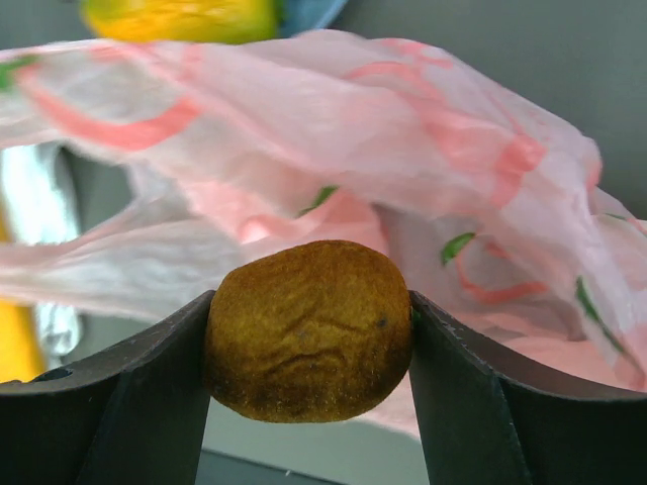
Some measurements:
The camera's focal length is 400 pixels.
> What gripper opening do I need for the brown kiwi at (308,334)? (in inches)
2.3 in.
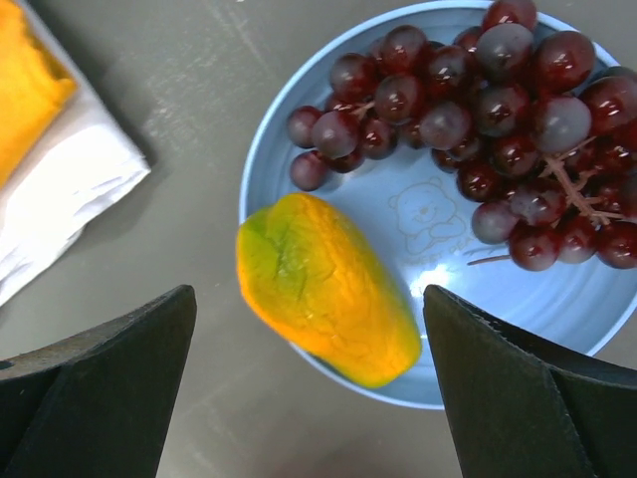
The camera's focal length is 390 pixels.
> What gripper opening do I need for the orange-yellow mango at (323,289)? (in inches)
2.3 in.
